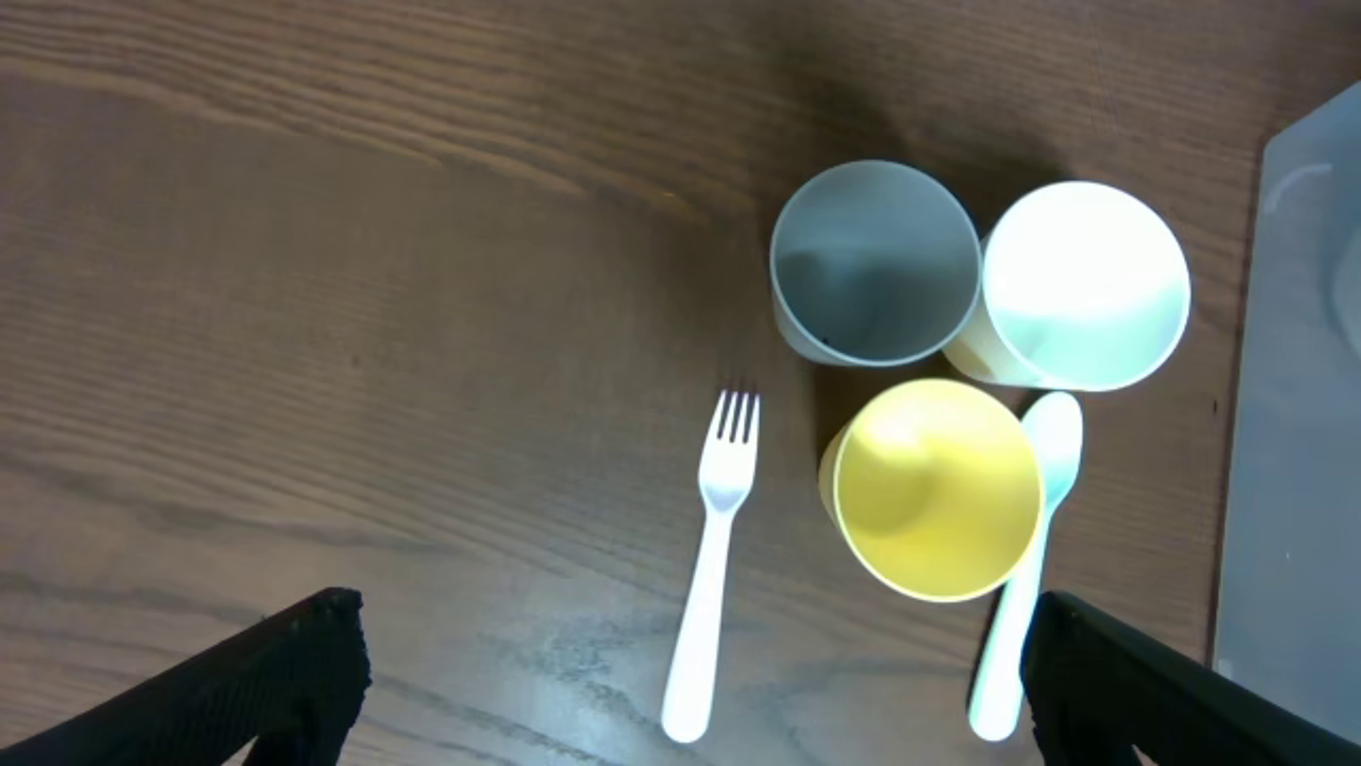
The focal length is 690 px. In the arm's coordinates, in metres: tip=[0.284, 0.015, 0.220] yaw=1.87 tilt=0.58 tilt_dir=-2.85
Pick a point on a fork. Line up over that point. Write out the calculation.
Fork: pixel (730, 445)
Going straight down, the gripper lands at: (681, 515)
Offset right in the picture ≈ 0.023 m
Offset up in the picture ≈ 0.032 m
Picture right, in the arm's axes = (cos(yaw), sin(yaw)) = (cos(1.87), sin(1.87)) = (-0.295, 0.956)
Picture up, in the arm's axes = (-sin(yaw), cos(yaw)) = (-0.956, -0.295)
Move = offset right * picture right + offset up * picture up = 0.023 * (-0.295, 0.956) + 0.032 * (-0.956, -0.295) = (-0.037, 0.013) m
Goal = tip + move = (0.284, 0.015) + (-0.037, 0.013) = (0.247, 0.028) m
Distance to move = sqrt((-0.037)^2 + 0.013^2) = 0.039 m
Already lined up (within 0.02 m)? 0.039 >= 0.02, so no
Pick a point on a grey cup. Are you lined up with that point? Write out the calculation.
Grey cup: pixel (877, 258)
Going straight down, the gripper lands at: (681, 515)
Offset right in the picture ≈ 0.090 m
Offset up in the picture ≈ 0.118 m
Picture right, in the arm's axes = (cos(yaw), sin(yaw)) = (cos(1.87), sin(1.87)) = (-0.295, 0.956)
Picture up, in the arm's axes = (-sin(yaw), cos(yaw)) = (-0.956, -0.295)
Move = offset right * picture right + offset up * picture up = 0.090 * (-0.295, 0.956) + 0.118 * (-0.956, -0.295) = (-0.139, 0.051) m
Goal = tip + move = (0.284, 0.015) + (-0.139, 0.051) = (0.145, 0.066) m
Distance to move = sqrt((-0.139)^2 + 0.051^2) = 0.148 m
Lined up (within 0.02 m)? 0.148 >= 0.02, so no
